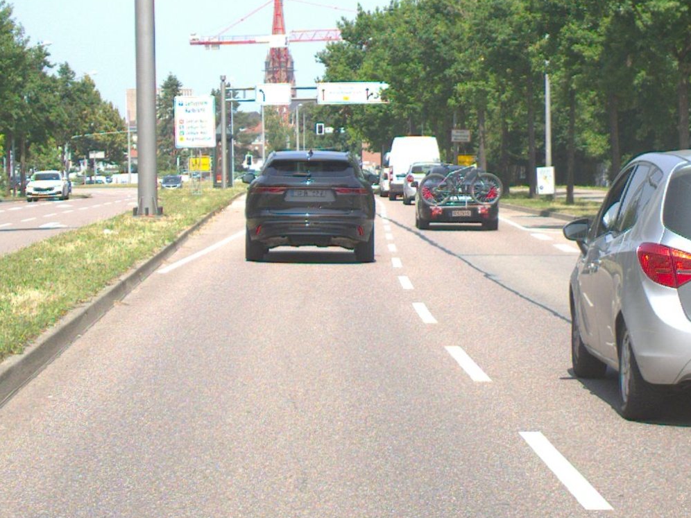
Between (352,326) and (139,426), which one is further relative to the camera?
(352,326)

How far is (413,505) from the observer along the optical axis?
10573 millimetres

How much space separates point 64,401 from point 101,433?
1670mm

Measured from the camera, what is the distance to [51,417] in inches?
539

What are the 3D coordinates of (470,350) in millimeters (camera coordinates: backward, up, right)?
(-18804, -718, 986)

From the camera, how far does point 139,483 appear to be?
11.0 metres

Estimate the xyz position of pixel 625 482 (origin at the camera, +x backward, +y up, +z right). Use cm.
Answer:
(-1118, -104, 131)

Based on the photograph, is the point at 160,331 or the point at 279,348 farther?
the point at 160,331

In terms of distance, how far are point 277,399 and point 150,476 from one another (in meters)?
3.71

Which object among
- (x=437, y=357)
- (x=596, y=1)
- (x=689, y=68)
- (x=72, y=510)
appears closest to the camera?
(x=72, y=510)

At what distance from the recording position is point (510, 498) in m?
10.6

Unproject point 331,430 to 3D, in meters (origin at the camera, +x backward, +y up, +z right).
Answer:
(-13.20, -0.95, -0.08)

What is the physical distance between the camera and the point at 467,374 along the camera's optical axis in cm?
1659

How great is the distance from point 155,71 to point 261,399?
114 ft

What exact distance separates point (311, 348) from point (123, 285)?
5.89 m

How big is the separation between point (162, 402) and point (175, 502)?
416cm

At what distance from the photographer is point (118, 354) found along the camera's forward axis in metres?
18.0

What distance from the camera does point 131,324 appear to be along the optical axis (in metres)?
21.3

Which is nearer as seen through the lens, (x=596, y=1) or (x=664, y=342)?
(x=664, y=342)

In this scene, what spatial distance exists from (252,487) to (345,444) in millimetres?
1500

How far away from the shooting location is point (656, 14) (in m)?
53.3

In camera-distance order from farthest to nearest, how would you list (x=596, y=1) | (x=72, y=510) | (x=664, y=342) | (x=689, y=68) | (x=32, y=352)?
(x=596, y=1) → (x=689, y=68) → (x=32, y=352) → (x=664, y=342) → (x=72, y=510)

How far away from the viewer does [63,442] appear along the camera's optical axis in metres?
12.4
